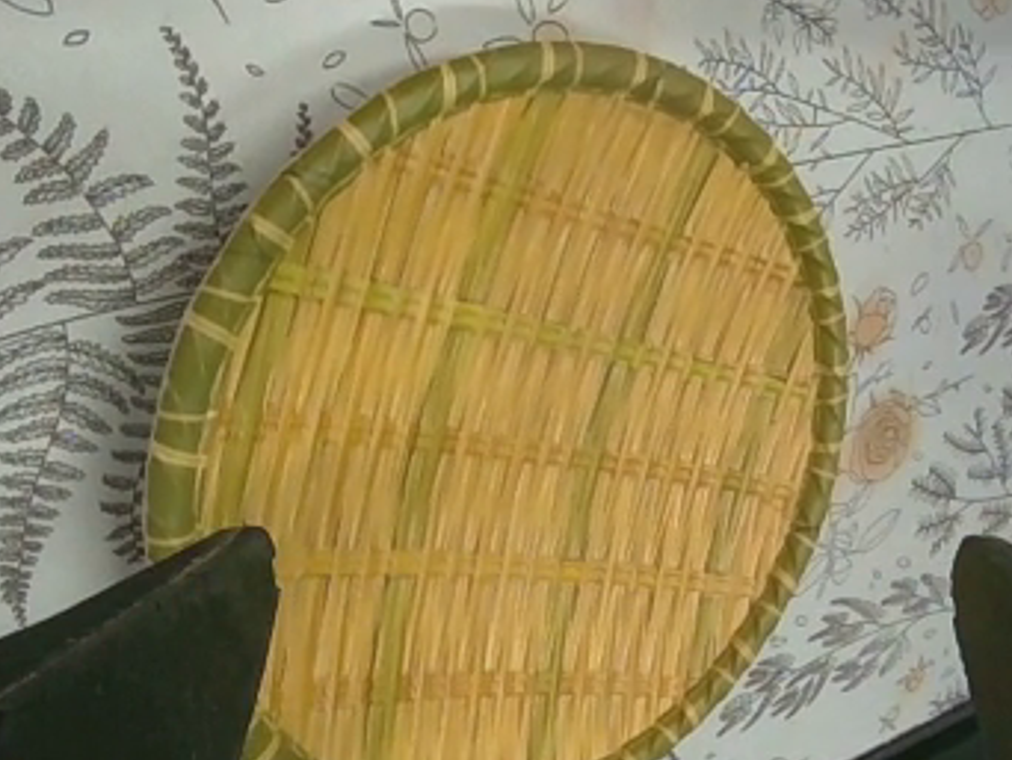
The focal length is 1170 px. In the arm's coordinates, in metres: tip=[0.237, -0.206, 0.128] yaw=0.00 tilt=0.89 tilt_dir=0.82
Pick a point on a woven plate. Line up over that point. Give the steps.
Woven plate: at (510, 362)
Going straight down, the gripper lands at: (294, 408)
Gap right in the picture ≈ 0.053 m
Gap up in the picture ≈ 0.001 m
Picture right, in the arm's axes = (cos(yaw), sin(yaw)) = (cos(0.00), sin(0.00)) = (1.000, 0.000)
Picture up, in the arm's axes = (-sin(yaw), cos(yaw)) = (0.000, 1.000)
Move = gap right · picture right + gap up · picture up = 0.053 · (1.000, 0.000) + 0.001 · (0.000, 1.000) = (0.053, 0.001) m
Goal = tip + move = (0.237, -0.206) + (0.053, 0.001) = (0.290, -0.205) m
Length of the move = √(0.053² + 0.001²) = 0.053 m
Lined up to begin with (within 0.02 m)? 0.053 ≥ 0.02, so no
